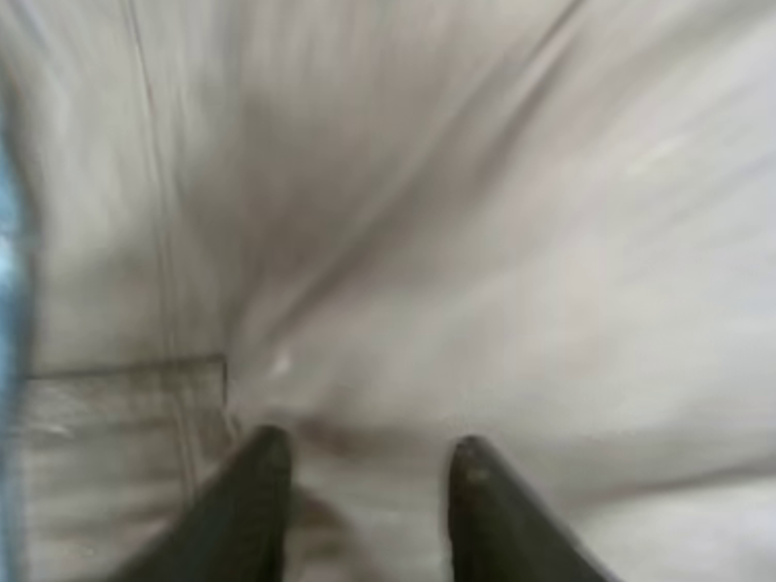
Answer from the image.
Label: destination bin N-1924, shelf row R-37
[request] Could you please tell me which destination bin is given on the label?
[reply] The destination bin is N-1924.
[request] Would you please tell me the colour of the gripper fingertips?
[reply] The gripper fingertips are dark grey or black.
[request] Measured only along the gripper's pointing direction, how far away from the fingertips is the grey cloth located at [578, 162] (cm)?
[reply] 7.8 centimeters
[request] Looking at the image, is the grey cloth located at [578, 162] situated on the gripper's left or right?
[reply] right
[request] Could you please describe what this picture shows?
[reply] It is a blurry close-up of wrinkled, pale greyish-beige fabric with a stitched seam on the left, a strip of blue at the left edge and two dark gripper fingertips at the bottom.
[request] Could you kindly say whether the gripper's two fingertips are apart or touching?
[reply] The two fingertips are apart, with a gap between them.
